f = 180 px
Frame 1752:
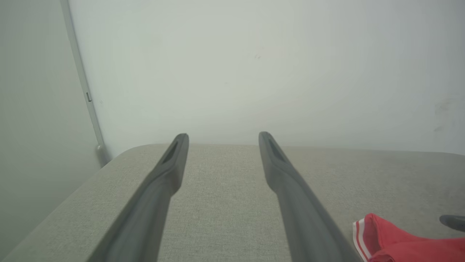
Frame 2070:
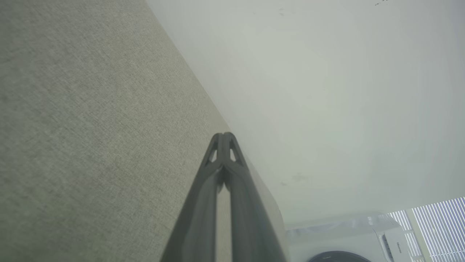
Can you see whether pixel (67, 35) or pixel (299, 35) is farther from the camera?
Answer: pixel (299, 35)
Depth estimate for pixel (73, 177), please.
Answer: 0.132 metres
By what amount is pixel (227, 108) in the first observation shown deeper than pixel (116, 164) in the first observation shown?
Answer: 0.245 metres
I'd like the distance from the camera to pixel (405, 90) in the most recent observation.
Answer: 0.601 metres
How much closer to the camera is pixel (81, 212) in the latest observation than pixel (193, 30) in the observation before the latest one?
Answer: 0.476 metres
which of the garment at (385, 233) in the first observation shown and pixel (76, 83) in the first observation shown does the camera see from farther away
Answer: pixel (76, 83) in the first observation shown
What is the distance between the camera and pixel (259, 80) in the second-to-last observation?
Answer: 0.648 metres
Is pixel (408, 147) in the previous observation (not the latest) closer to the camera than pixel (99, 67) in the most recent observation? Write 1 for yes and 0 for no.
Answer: 0
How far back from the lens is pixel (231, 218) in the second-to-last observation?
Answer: 0.282 metres
